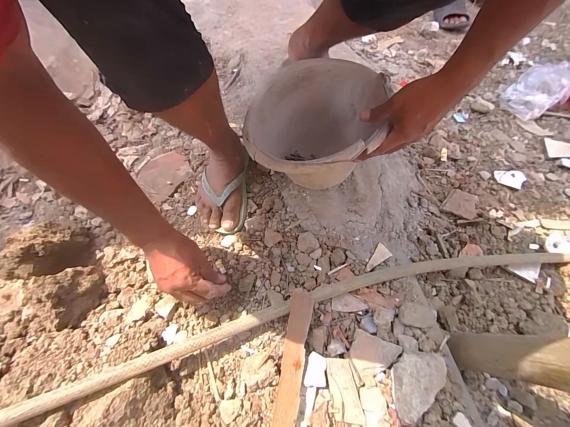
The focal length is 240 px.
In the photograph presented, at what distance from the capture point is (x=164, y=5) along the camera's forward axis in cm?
26.5

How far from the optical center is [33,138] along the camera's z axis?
0.867 ft

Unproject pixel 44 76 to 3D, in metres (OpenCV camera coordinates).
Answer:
(-0.264, -0.151, 0.269)

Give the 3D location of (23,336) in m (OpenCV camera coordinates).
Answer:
(-0.470, 0.221, 0.439)

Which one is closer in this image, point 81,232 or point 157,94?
point 157,94

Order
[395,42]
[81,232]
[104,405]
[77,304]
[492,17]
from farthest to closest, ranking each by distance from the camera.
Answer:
1. [395,42]
2. [81,232]
3. [77,304]
4. [104,405]
5. [492,17]

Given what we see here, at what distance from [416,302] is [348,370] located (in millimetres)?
184

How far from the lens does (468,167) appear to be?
2.141ft

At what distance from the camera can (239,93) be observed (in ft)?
2.565

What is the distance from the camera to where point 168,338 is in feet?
1.405

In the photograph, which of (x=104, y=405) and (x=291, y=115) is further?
(x=291, y=115)

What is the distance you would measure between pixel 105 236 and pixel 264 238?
0.366 metres

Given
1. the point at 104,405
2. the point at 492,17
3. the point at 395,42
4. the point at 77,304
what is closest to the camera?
the point at 492,17

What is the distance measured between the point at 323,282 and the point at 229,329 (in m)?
0.184

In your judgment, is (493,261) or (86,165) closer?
(86,165)

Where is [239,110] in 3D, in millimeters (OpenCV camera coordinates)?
(-136, -306, 725)

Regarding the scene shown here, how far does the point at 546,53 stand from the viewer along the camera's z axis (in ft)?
2.898

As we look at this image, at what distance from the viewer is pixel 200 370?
404 mm

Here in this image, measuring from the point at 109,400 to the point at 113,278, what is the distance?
23.1 cm

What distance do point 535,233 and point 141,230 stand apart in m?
0.842

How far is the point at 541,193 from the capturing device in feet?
2.068

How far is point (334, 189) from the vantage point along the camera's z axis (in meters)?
0.558

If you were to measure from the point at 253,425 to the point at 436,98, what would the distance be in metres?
0.532
